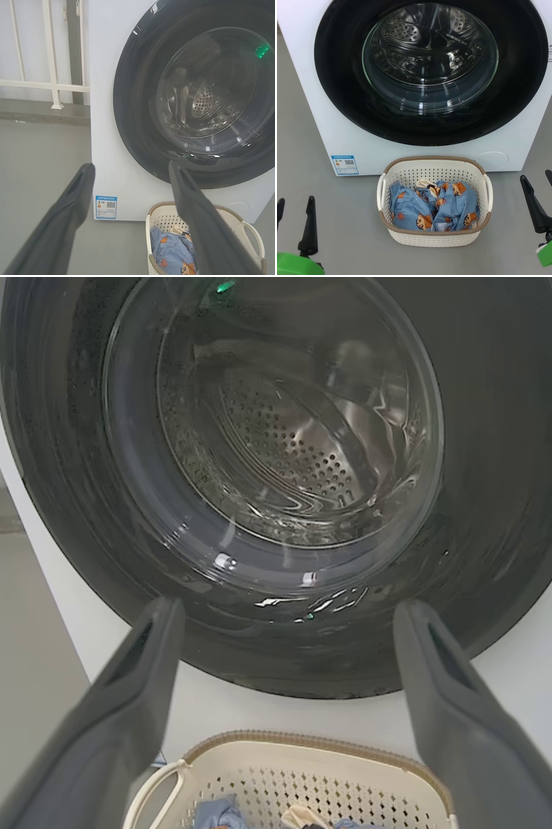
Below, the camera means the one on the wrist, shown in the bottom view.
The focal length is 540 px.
### Could you estimate how far the point at <153, 355> is from the camera? No need to be exact.
About 450 mm.

### At what distance from the camera does the point at <140, 374> appear? No need to be exact.
About 461 mm.

### farther from camera: the point at <239, 567> than the point at <492, 345>?
Yep.

### How far away does the point at <418, 591> sit from the point where this was shot? No need to be exact.
About 420 mm.

### Which has more distance from the camera: the point at <128, 454> or the point at <34, 742>?
The point at <34, 742>.

